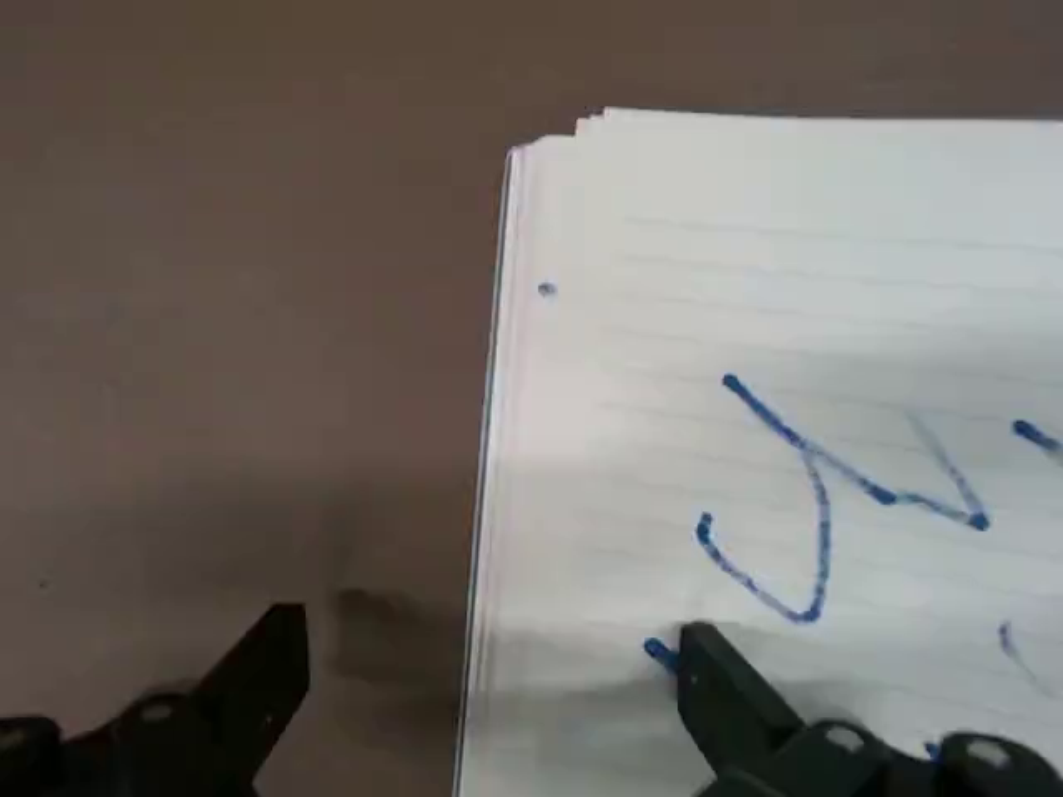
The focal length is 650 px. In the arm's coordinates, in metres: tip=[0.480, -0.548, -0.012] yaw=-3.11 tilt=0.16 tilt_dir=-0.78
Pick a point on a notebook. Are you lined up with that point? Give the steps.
Notebook: at (773, 424)
Where the gripper would land: (500, 616)
Error right in the image ≈ 0.061 m
Error up in the image ≈ 0.048 m
Image right, in the arm's axes = (cos(yaw), sin(yaw)) = (cos(-3.11), sin(-3.11)) = (-1.000, -0.032)
Image up, in the arm's axes = (-sin(yaw), cos(yaw)) = (0.032, -1.000)
Move = error right * image right + error up * image up = 0.061 * (-1.000, -0.032) + 0.048 * (0.032, -1.000) = (-0.059, -0.050) m
Target = tip + move = (0.480, -0.548) + (-0.059, -0.050) = (0.421, -0.598) m
Length of the move = sqrt((-0.059)^2 + (-0.050)^2) = 0.077 m
Lined up (within 0.02 m)? 0.077 >= 0.02, so no
